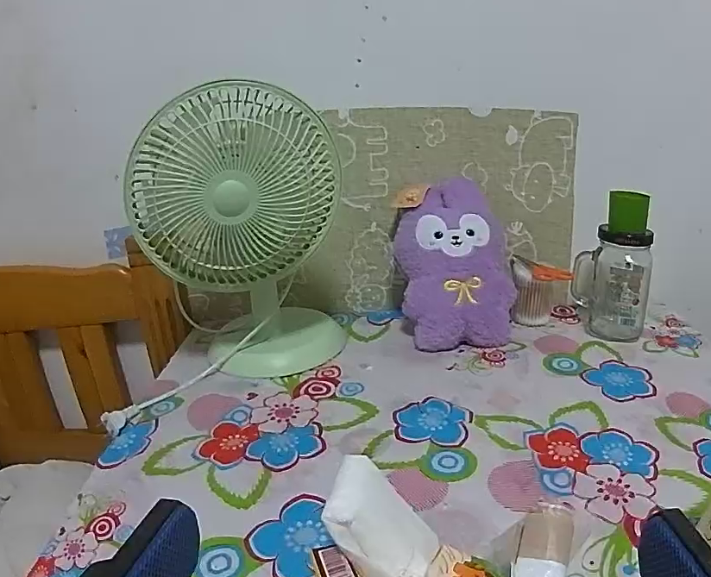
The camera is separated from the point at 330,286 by 76.4cm.
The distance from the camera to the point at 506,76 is 66.3cm.
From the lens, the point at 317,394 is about 55.3cm away.
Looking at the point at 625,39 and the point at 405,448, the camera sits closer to the point at 405,448.
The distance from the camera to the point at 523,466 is 40.9cm.
